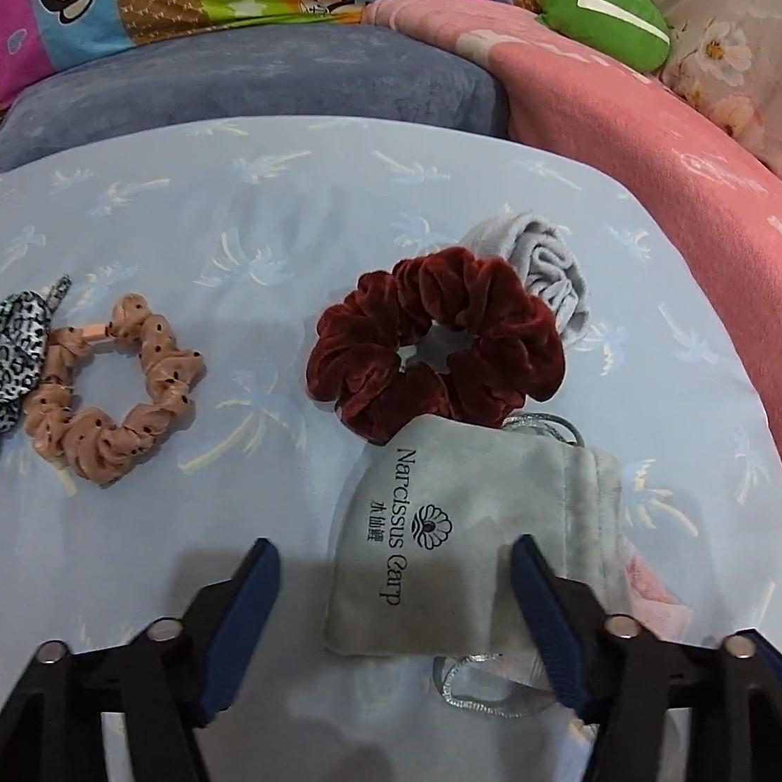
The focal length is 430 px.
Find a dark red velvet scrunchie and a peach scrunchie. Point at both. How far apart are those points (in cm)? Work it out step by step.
Dark red velvet scrunchie: at (354, 366), depth ~ 13.9 cm
Peach scrunchie: at (101, 449), depth ~ 11.8 cm
Gap across the image ~ 8.8 cm
Depth gap = 13.9 - 11.8 = 2.1 cm
Total distance = sqrt(gap across the image**2 + depth gap**2) = sqrt(8.8**2 + 2.1**2) = 9.0 cm
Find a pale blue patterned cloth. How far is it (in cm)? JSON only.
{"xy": [241, 224], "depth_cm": 19.1}
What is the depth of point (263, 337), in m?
0.16
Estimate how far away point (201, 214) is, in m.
0.19
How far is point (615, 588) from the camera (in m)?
0.12
